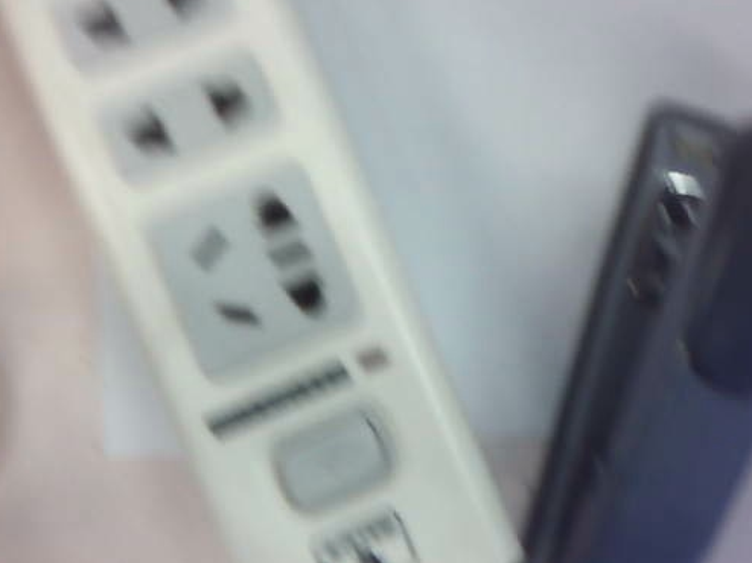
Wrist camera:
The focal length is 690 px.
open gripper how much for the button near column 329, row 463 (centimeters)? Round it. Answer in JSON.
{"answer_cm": 2}
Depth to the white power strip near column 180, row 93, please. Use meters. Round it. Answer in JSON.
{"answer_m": 0.14}
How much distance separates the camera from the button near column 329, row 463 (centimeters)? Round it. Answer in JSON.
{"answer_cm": 14}
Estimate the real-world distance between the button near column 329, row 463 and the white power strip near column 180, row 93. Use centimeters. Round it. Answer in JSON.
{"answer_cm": 8}
